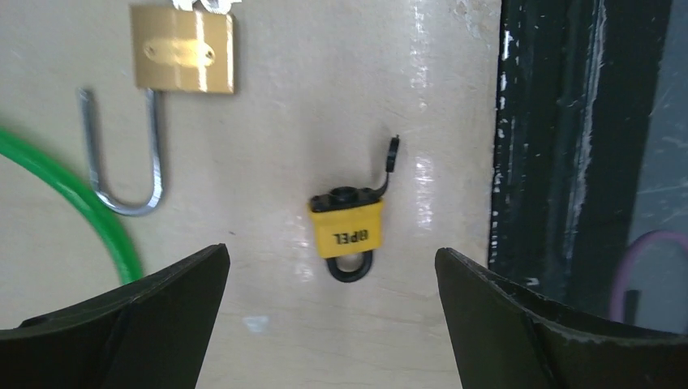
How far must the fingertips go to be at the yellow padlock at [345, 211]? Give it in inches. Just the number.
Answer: 2.8
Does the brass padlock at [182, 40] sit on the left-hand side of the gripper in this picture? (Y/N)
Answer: Y
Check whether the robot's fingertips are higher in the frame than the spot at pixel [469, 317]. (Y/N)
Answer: Y
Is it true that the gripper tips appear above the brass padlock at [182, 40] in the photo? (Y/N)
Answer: N
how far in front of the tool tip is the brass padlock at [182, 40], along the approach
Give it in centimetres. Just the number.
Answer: 11.7
